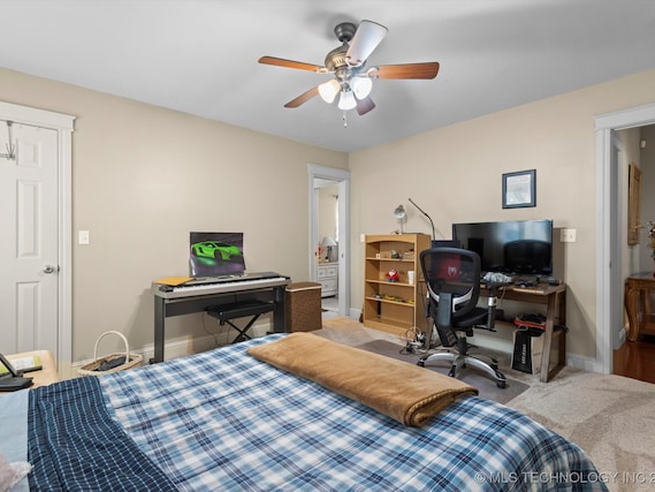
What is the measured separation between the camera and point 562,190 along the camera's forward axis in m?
3.20

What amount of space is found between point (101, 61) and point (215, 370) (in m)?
2.42

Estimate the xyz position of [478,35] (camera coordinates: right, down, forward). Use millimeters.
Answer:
(966, -1354, 2221)

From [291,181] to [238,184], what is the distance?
76 centimetres

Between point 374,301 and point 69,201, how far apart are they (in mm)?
3536

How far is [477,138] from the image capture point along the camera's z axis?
3.76 meters

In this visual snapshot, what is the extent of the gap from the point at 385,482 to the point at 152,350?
310 centimetres

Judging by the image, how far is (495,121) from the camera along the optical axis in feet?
11.8

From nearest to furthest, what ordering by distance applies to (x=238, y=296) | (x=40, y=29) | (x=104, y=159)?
(x=40, y=29) < (x=104, y=159) < (x=238, y=296)

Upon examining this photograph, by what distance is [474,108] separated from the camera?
137 inches

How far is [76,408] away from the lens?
3.72ft

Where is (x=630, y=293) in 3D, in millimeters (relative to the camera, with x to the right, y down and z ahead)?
(3271, 512, 3801)

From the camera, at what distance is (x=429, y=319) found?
11.7 feet

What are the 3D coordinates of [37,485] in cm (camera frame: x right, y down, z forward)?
(-67, 56, 76)

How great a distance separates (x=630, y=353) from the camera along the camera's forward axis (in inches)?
138

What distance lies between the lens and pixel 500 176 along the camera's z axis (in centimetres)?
361

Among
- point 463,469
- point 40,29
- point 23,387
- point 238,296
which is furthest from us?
point 238,296

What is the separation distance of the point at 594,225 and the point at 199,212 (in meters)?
3.73

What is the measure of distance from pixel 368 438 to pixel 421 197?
3.62 metres

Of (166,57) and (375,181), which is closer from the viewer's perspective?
(166,57)

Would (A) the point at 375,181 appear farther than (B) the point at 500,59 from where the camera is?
Yes

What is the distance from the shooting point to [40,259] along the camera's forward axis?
8.74ft

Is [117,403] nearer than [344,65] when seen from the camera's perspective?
Yes
